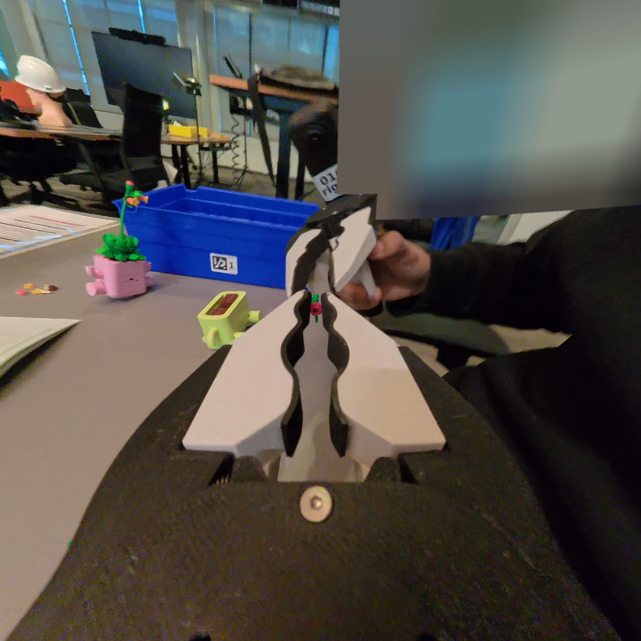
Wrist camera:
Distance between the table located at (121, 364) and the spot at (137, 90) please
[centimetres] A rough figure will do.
216cm
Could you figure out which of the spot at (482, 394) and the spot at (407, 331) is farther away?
the spot at (407, 331)
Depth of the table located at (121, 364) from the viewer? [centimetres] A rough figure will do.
26cm
